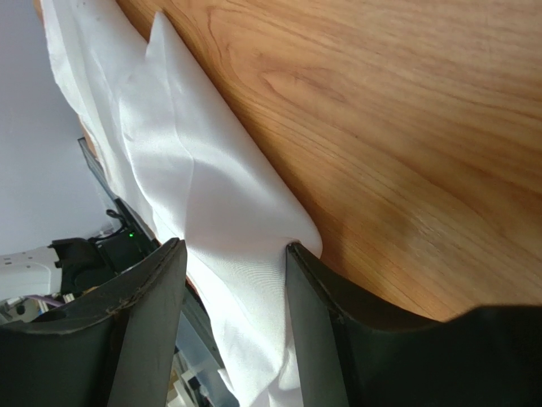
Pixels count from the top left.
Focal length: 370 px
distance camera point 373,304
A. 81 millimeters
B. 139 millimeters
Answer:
A. 81 millimeters
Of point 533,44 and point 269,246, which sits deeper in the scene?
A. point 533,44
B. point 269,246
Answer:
B. point 269,246
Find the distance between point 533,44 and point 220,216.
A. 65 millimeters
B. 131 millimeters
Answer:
B. 131 millimeters
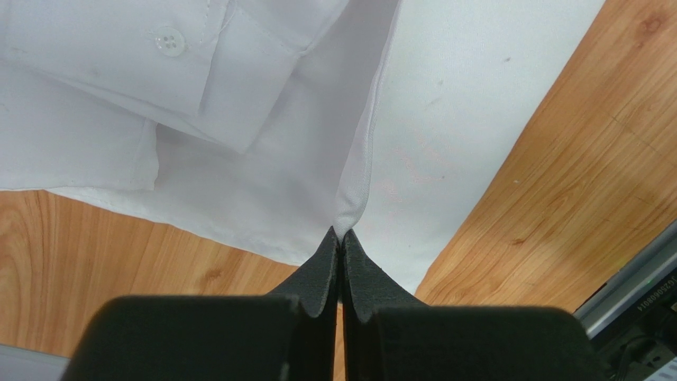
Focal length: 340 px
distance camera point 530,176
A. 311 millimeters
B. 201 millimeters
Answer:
B. 201 millimeters
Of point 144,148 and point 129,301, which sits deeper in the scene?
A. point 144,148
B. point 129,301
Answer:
A. point 144,148
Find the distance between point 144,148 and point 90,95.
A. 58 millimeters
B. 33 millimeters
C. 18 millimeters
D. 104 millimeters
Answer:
B. 33 millimeters
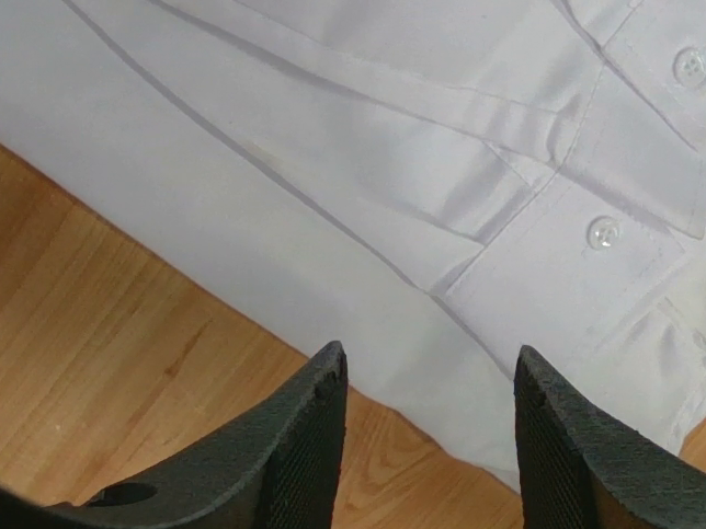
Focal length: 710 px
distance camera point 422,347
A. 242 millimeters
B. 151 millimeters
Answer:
A. 242 millimeters
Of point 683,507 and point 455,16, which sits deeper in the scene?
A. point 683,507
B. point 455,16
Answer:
B. point 455,16
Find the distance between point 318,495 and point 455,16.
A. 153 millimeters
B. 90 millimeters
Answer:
A. 153 millimeters
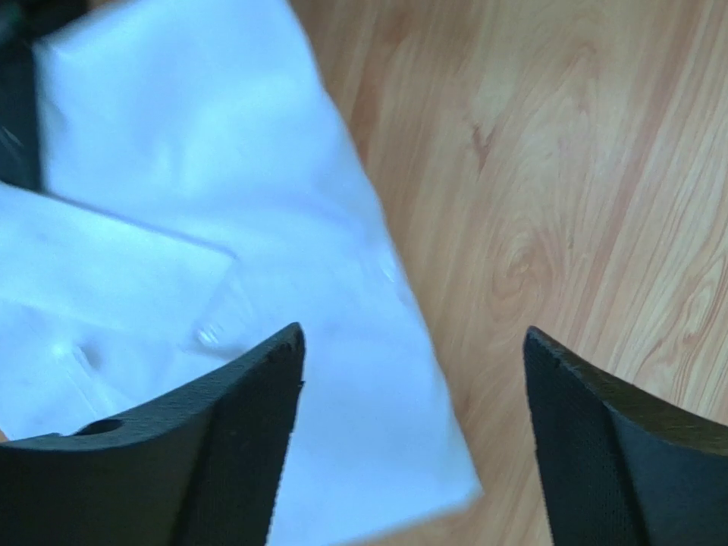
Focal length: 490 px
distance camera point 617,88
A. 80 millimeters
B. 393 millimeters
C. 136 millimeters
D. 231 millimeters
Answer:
D. 231 millimeters
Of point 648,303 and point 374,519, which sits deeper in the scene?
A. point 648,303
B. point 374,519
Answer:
B. point 374,519
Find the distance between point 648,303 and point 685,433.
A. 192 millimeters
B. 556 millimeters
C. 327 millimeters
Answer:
A. 192 millimeters
